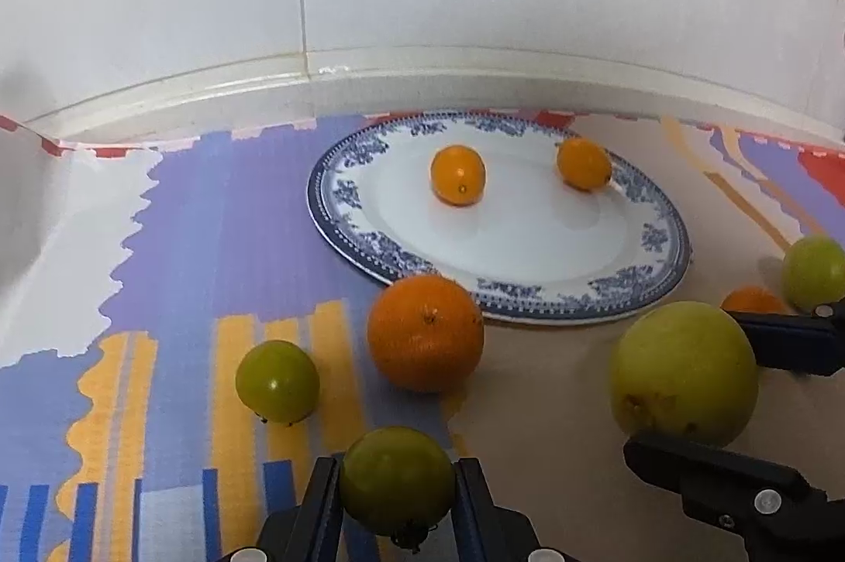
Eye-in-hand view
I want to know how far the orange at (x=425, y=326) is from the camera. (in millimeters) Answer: 155 millimeters
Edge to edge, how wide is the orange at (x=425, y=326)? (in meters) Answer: 0.040 meters
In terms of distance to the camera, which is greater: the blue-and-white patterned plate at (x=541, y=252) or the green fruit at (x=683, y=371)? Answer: The blue-and-white patterned plate
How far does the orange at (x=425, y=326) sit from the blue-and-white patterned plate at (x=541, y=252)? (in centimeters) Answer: 10.6 centimeters
